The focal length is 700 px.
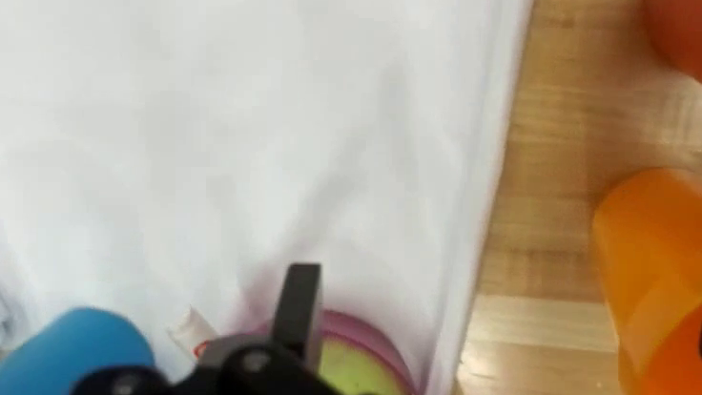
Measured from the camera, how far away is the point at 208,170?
35.2cm

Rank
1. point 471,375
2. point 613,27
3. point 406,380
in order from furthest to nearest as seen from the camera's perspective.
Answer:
point 471,375 > point 406,380 > point 613,27

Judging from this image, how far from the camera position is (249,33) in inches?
12.93

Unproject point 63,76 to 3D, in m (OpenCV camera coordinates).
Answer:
(-0.138, -0.058, 0.349)

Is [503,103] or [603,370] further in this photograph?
[603,370]

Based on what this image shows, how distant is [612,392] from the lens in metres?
0.355

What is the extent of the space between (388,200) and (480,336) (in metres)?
0.088

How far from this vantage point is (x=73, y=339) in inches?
14.06

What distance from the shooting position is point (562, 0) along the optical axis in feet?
1.002

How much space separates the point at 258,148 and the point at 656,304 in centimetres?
20.3

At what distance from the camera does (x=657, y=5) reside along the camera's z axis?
266 millimetres

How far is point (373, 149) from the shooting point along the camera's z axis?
1.095ft

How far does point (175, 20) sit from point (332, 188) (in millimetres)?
106

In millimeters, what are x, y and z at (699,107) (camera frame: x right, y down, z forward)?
(157, -41, 309)

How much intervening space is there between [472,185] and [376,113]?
0.057 metres

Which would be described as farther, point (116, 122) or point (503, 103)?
point (116, 122)

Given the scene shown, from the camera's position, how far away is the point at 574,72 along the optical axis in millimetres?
313

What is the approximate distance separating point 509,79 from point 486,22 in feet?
0.088

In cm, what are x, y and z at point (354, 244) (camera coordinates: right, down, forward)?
(0.2, 2.4, 34.9)

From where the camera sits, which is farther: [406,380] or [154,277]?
[154,277]

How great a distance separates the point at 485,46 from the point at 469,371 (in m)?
0.169

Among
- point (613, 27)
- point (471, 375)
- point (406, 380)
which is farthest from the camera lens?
point (471, 375)

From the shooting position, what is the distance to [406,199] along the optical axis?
33.8 cm
